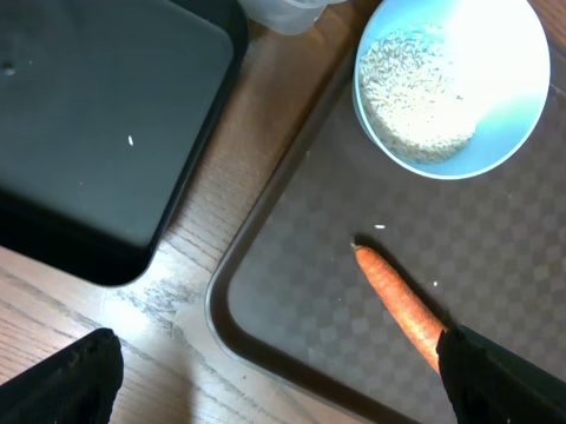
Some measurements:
### Should the TCP slide left or right to align with the matte black tray at (52, 118)?
left

### In the gripper's own coordinates, how far up or down is the matte black tray at (52, 118) from its approach axis in mm?
18 millimetres up

### How far ahead along the tool axis is the matte black tray at (52, 118) from the TCP in mm?
about 181 millimetres

